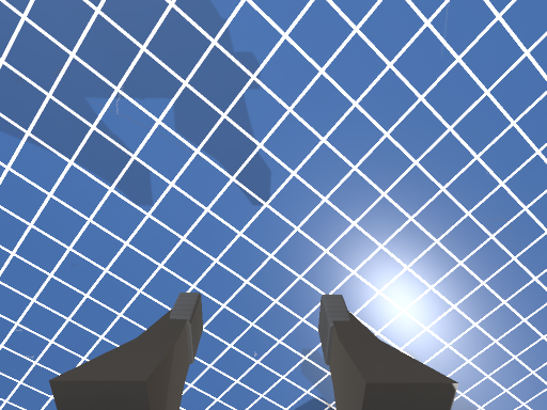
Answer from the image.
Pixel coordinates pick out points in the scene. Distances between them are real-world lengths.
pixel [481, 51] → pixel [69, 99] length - 18.7 cm
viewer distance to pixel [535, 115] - 15.0 cm
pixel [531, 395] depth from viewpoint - 22.0 cm
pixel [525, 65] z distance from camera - 14.2 cm
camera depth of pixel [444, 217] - 16.8 cm
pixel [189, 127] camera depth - 14.8 cm
